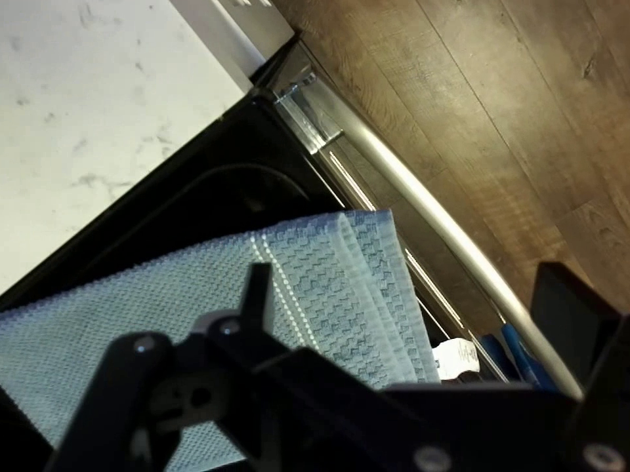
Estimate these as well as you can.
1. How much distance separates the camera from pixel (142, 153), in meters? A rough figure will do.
Along the camera's viewing axis, pixel (142, 153) is 0.33 meters out.
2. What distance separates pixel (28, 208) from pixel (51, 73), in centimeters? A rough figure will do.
Going straight from pixel (28, 208) to pixel (51, 73) covers 10 centimeters.
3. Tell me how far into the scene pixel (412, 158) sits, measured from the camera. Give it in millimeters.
Pixel (412, 158) appears at a camera distance of 1263 millimeters.
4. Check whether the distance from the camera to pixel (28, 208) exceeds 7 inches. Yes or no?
yes
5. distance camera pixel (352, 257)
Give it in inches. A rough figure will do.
Relative to the camera, pixel (352, 257) sits at a depth of 13 inches.
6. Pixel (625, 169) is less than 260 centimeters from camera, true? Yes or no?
yes
